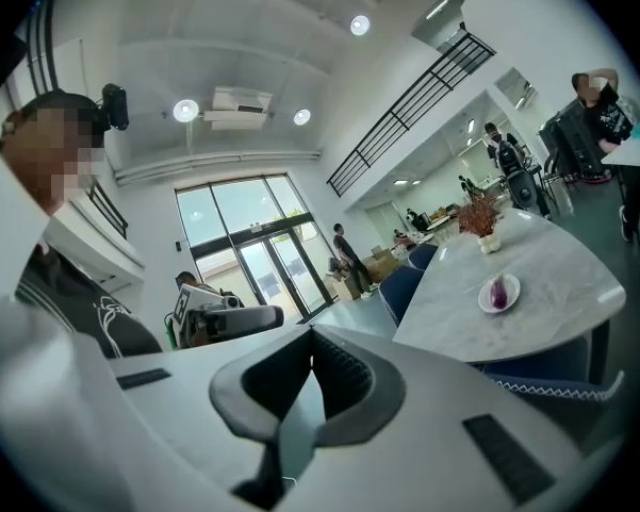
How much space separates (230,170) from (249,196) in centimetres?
92.7

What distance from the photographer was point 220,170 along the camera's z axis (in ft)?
12.10

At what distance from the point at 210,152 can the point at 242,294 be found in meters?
3.93

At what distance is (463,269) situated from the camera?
1.962ft

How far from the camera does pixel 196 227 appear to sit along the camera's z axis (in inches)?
130.66

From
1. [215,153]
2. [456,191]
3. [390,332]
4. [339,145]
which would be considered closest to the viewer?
[390,332]

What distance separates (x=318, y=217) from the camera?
16.802 ft

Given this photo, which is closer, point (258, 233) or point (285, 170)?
point (258, 233)

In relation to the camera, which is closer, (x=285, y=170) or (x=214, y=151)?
(x=214, y=151)

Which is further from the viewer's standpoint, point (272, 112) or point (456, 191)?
point (456, 191)

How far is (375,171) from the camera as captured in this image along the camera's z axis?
4.42m

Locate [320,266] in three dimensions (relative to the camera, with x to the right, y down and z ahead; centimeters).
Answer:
(0.0, 32.1, 483.3)

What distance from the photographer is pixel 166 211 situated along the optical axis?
9.068ft

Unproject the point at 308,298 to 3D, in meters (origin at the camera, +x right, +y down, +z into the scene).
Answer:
(-0.316, 1.164, 4.315)

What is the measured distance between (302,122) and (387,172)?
9.654ft

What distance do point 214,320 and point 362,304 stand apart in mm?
3461

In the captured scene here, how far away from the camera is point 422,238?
10.205ft

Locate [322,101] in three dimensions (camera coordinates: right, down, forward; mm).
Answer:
(116, -5249, 4176)

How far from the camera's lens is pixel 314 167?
5.87 meters

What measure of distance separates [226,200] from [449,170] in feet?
30.47

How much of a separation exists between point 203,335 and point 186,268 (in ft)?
11.99

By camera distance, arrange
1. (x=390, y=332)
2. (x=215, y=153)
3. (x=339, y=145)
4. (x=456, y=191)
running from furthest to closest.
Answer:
(x=456, y=191) → (x=339, y=145) → (x=215, y=153) → (x=390, y=332)

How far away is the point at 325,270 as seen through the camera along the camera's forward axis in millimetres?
4879
